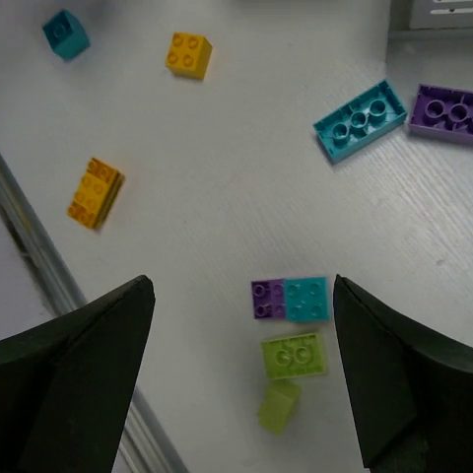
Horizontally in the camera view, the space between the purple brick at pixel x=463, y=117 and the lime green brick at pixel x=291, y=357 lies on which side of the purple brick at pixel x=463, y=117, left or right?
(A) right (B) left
B

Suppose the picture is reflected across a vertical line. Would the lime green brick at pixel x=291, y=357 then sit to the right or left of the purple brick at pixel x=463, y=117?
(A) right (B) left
A

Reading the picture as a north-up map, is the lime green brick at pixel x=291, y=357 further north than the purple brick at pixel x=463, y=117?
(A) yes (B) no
B

